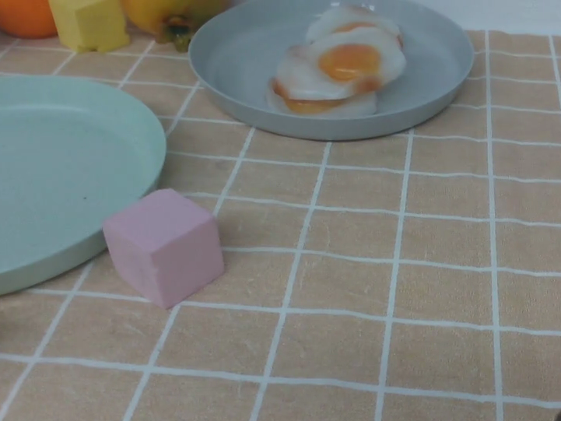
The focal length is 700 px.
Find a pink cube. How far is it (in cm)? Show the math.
Position in the image: (163, 248)
Endpoints: (138, 200), (195, 292)
Apparent size = sqrt((195 - 138)^2 + (292 - 200)^2) = 108 px
Real size ≈ 4.8 cm
Distance = focal length * real size / apparent size = 700 * 4.8 / 108 = 31.1 cm
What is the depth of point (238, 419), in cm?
27.8
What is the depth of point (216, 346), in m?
0.306
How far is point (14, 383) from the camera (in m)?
0.290
